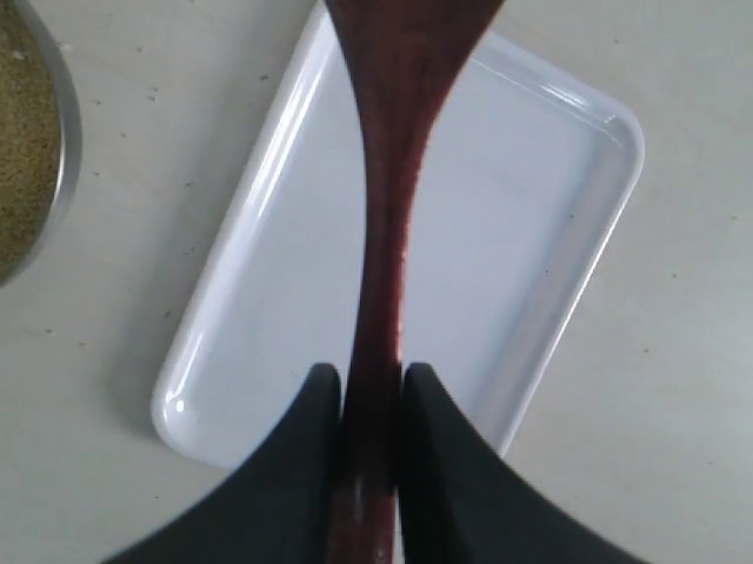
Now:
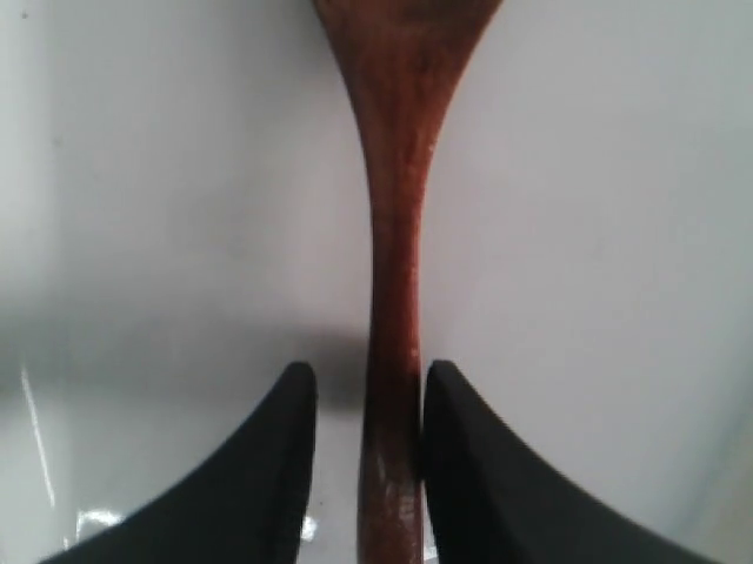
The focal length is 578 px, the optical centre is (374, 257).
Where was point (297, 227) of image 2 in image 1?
[357, 243]
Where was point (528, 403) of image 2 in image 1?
[426, 335]
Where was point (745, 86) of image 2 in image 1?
[511, 227]
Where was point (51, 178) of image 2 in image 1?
[272, 205]
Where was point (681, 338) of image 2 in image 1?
[484, 316]
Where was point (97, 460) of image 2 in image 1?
[237, 333]
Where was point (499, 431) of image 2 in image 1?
on the gripper
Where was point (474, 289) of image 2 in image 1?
[415, 281]
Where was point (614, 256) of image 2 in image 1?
[465, 278]
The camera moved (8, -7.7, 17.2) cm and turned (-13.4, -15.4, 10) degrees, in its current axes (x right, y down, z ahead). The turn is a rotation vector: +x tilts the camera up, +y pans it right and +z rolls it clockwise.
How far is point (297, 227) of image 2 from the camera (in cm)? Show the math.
Same point in image 1: (357, 243)
Lens distortion: small
With the camera's turn undone = (357, 243) rotated by (13.4, 15.4, -10) degrees = (502, 91)
Parallax in x = 502 - 297 = 205 px
Pixels from centre = 502 - 374 = 128 px
Depth = (focal length * move right - pixels from centre * move ahead) / parallax = (578 * 8 - 128 * 17.2) / 205 = (4624 - 2201.6) / 205 = 2422.4 / 205 = 11.8 cm
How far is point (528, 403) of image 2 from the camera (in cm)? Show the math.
Same point in image 1: (426, 335)
Lens distortion: small
With the camera's turn undone = (426, 335) rotated by (13.4, 15.4, -10) degrees = (592, 174)
Parallax in y = 174 - 403 = -229 px
Pixels from centre = 174 - 257 = -83 px
Depth = (focal length * move down - pixels from centre * move ahead) / parallax = (578 * (-7.7) - (-83) * 17.2) / (-229) = (-4450.6 - (-1427.6)) / (-229) = -3023 / (-229) = 13.2 cm
